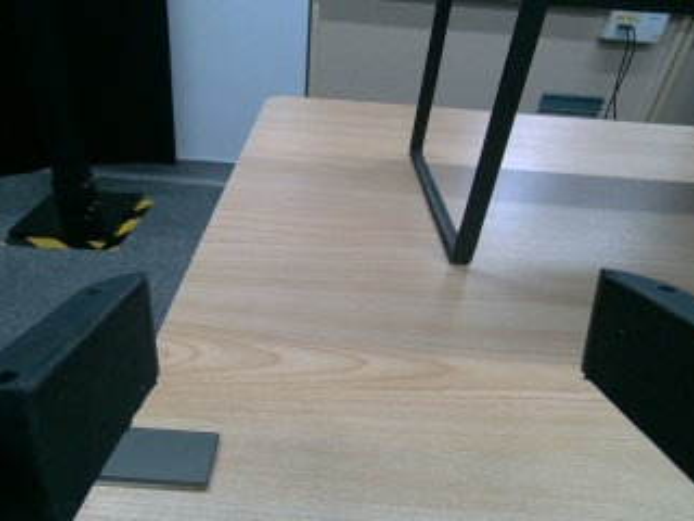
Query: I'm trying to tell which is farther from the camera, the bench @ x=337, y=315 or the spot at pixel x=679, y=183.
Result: spot at pixel x=679, y=183
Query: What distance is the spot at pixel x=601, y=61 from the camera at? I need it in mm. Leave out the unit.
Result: 1592
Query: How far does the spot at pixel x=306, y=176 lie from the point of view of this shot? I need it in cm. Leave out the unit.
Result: 37.9
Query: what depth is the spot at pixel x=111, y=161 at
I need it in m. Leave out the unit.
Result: 1.523
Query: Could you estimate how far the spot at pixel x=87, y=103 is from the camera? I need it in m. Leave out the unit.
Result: 1.401
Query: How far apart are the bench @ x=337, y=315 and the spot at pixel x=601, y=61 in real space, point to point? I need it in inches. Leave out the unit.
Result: 68.4
